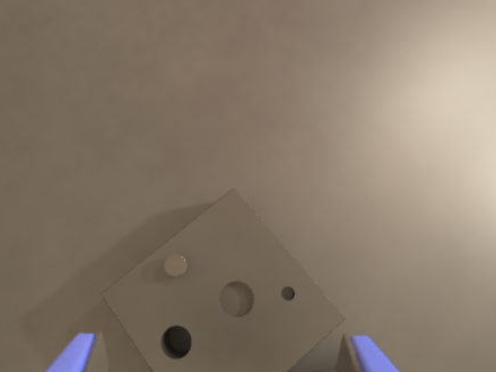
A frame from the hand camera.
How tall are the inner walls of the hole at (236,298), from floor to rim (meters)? 0.005 m
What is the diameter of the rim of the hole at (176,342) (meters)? 0.024 m
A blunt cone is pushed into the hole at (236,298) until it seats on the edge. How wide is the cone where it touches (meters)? 0.027 m
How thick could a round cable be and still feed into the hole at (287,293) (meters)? 0.011 m
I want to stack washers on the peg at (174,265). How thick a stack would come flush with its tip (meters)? 0.009 m
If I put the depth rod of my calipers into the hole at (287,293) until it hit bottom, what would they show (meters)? 0.008 m
